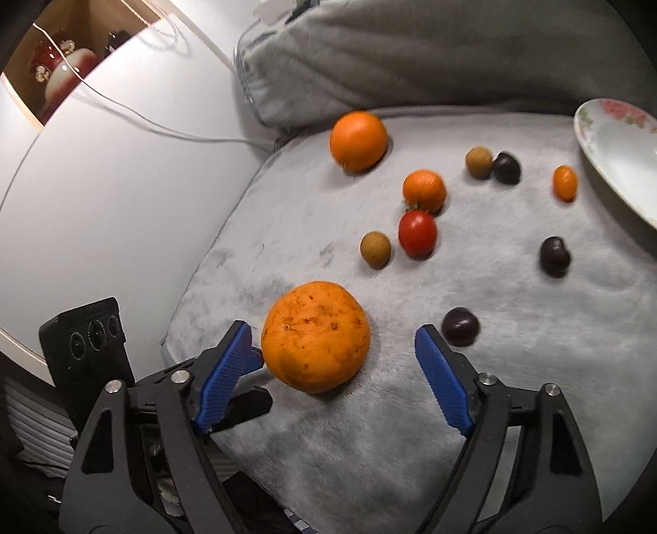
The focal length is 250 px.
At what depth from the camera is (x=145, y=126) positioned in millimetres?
278

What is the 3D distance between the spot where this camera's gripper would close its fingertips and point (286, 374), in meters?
0.042

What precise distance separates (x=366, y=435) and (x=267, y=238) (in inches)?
9.61

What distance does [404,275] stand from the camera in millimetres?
184

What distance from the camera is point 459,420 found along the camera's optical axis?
60mm

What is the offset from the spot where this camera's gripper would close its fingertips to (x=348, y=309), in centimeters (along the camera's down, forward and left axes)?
(-0.7, 1.8, -0.9)

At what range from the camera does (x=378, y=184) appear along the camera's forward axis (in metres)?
0.252

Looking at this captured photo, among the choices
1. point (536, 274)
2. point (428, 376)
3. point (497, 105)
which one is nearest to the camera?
point (428, 376)

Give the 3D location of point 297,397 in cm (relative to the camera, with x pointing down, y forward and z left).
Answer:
(10.5, 17.1, 2.5)

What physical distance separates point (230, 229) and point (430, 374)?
369 mm

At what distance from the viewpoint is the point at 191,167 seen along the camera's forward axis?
358mm

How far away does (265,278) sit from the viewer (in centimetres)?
26.7

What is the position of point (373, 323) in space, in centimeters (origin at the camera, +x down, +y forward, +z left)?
(4.6, 17.5, -3.1)

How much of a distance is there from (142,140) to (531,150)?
50.3 centimetres

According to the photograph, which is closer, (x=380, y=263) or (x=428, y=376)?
(x=428, y=376)

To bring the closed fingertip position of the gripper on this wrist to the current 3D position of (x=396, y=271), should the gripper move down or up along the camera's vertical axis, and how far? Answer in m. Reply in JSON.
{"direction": "up", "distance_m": 0.027}

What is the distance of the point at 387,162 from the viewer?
26.3 centimetres

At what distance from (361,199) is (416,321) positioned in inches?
5.62

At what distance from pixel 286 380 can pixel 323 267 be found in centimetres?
11.5

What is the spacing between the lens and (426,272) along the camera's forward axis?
17.4 cm

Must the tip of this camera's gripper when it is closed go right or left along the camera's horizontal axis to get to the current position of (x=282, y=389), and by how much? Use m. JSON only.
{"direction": "left", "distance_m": 0.040}

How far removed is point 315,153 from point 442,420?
1.207 ft

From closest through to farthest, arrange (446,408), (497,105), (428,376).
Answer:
(446,408) → (428,376) → (497,105)

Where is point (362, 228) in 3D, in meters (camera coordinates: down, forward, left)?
(-0.028, 0.231, -0.030)

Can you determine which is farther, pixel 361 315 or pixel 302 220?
pixel 302 220

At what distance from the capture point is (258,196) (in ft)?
1.278
